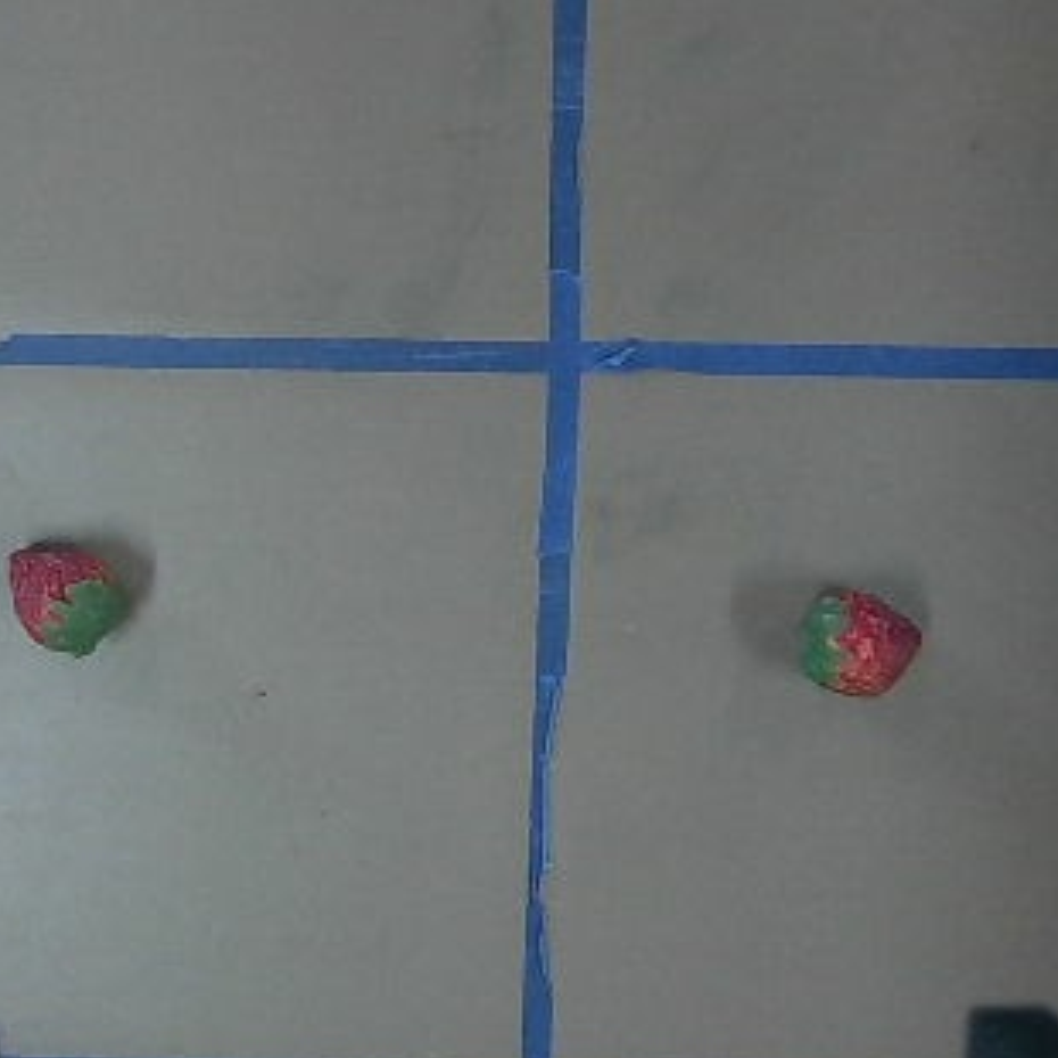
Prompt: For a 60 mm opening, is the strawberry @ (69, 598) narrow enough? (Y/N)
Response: Y

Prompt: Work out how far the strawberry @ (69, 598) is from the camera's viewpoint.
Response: Estimated at 473 mm.

